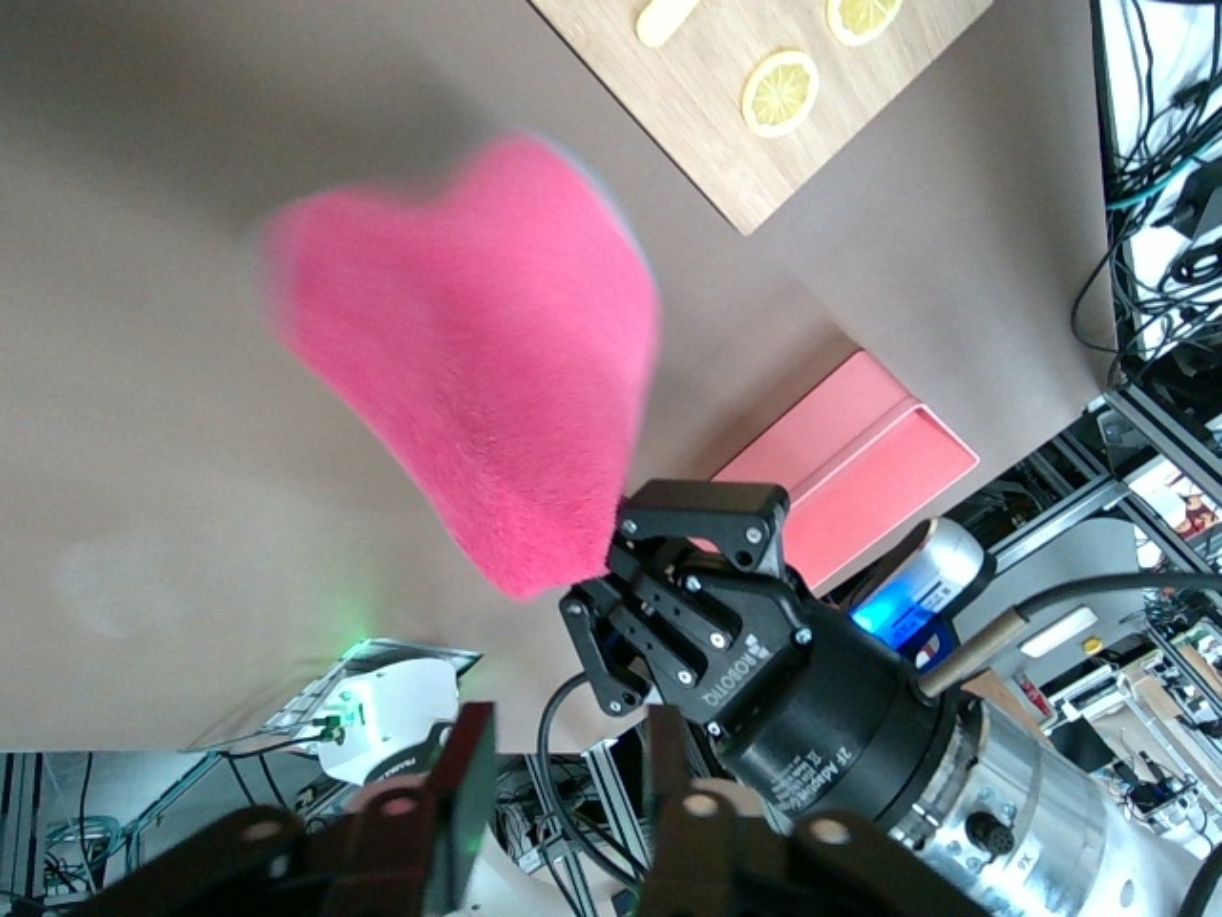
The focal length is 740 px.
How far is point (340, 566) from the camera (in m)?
0.757
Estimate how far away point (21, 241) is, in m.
0.415
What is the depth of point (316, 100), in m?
0.421
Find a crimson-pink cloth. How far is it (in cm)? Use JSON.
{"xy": [482, 316], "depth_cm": 28.4}
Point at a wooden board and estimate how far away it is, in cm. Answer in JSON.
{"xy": [680, 86], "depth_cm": 49.7}
